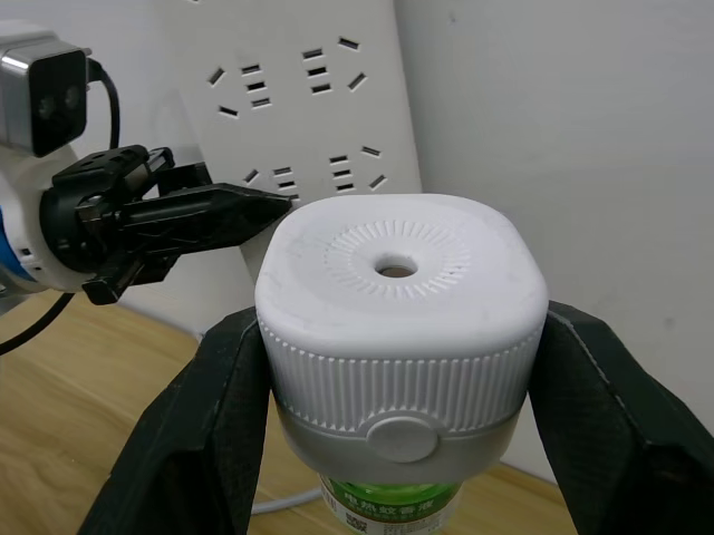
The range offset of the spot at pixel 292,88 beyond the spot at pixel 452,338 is 11.8 centimeters.
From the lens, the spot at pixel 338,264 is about 9.1 centimeters away.
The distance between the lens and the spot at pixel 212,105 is 19.0 centimeters.
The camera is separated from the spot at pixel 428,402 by 7.5 centimeters.
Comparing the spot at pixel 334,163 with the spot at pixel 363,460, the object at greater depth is the spot at pixel 334,163.
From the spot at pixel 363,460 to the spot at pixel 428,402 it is 2.0 centimeters.
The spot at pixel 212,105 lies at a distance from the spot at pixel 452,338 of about 16.5 centimeters.
